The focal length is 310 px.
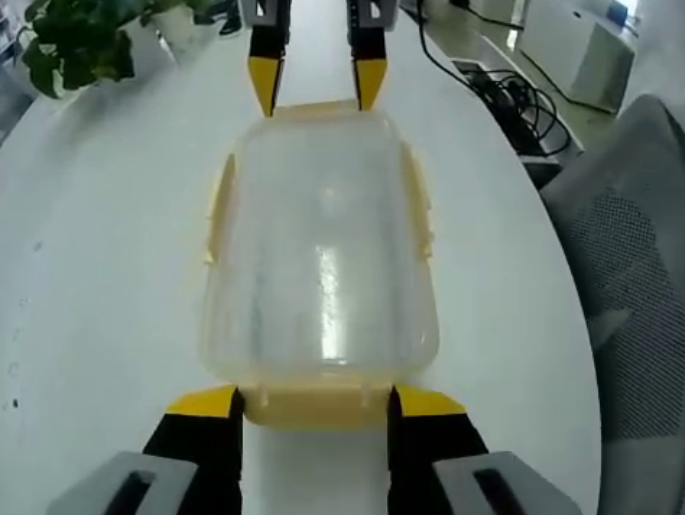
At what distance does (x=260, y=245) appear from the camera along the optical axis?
0.650 feet

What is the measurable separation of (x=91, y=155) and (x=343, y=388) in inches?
18.77

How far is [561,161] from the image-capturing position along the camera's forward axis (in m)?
0.398

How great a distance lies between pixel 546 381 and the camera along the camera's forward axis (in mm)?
190

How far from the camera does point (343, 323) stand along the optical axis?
183 millimetres

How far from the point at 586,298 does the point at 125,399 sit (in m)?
0.430

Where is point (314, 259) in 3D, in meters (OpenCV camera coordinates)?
(-0.018, 0.001, 0.196)

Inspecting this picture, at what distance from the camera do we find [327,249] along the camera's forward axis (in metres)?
0.198

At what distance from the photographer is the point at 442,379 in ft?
0.649

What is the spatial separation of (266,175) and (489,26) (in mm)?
3439

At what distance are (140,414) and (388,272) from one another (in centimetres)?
22.2

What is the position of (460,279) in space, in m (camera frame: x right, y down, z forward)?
(0.094, 0.018, 0.232)

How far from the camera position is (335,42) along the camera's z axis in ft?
1.388

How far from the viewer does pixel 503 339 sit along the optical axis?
8.22 inches

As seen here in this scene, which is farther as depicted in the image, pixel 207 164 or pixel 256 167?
pixel 207 164

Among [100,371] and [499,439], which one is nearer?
[499,439]

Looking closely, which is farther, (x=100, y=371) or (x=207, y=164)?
(x=207, y=164)
